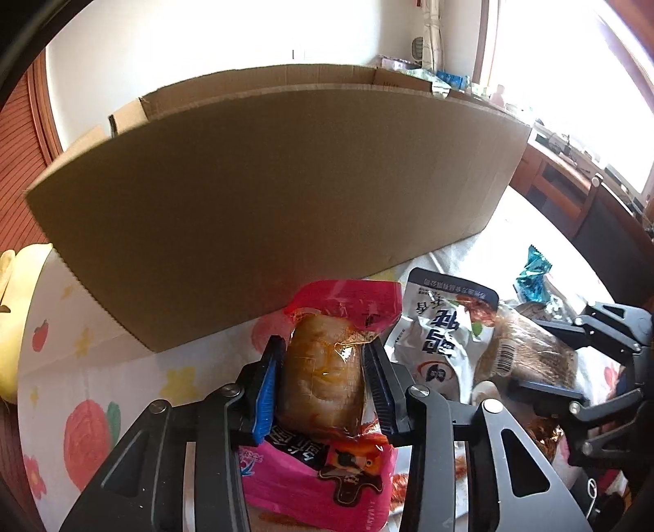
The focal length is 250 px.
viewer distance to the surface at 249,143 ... 6.6 cm.
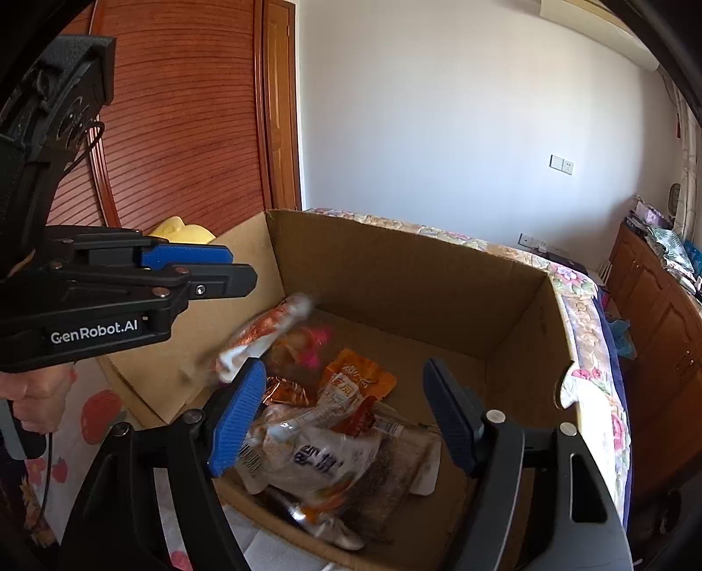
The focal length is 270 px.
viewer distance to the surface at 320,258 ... 26.8 cm.
